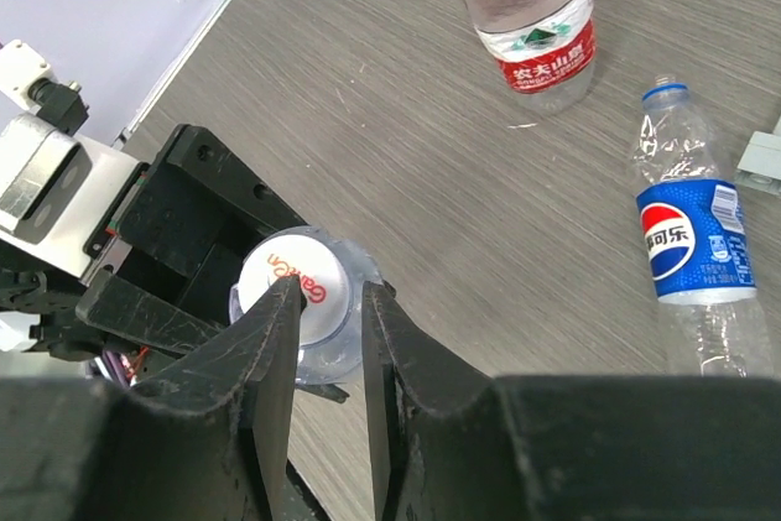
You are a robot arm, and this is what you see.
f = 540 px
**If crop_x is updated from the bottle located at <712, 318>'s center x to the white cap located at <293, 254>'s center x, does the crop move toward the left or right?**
left

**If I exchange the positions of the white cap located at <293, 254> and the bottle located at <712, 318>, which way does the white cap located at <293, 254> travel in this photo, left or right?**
right

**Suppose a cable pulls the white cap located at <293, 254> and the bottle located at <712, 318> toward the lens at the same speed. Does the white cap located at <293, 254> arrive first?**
yes

